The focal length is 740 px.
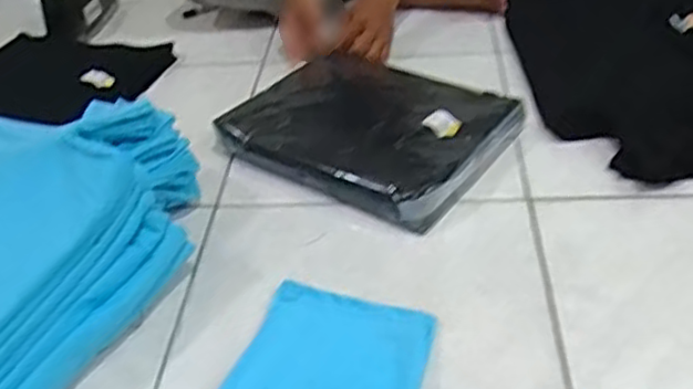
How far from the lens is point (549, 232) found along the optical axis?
2.778 ft

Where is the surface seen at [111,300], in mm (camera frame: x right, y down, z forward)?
(-242, 109, 756)

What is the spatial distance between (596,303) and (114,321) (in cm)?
49.8

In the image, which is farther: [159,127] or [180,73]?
[180,73]

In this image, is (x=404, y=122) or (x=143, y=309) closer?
(x=143, y=309)

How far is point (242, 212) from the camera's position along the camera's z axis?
0.921 meters

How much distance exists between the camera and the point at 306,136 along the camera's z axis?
38.40 inches

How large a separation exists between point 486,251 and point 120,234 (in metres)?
0.397

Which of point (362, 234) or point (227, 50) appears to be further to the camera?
point (227, 50)

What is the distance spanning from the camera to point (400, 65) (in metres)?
1.157

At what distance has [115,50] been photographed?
128.3 centimetres

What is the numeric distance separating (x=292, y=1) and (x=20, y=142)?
0.658 metres

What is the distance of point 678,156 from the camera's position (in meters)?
0.918

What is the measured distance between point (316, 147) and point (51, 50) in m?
0.637

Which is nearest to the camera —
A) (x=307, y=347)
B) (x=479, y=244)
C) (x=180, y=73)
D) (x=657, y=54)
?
(x=307, y=347)

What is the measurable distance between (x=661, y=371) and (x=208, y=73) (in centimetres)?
83.8

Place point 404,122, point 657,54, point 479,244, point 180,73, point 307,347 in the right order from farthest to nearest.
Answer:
point 180,73 > point 657,54 > point 404,122 > point 479,244 > point 307,347

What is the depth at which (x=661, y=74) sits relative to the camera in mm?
1047

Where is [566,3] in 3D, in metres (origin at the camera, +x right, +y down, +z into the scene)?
(0.386, -0.336, 1.292)

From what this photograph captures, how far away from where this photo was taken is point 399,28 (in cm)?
127.7

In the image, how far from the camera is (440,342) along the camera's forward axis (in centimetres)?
72.8

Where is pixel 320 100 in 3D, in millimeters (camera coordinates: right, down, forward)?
(-37, -133, 1035)

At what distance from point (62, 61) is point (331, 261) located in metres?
0.756
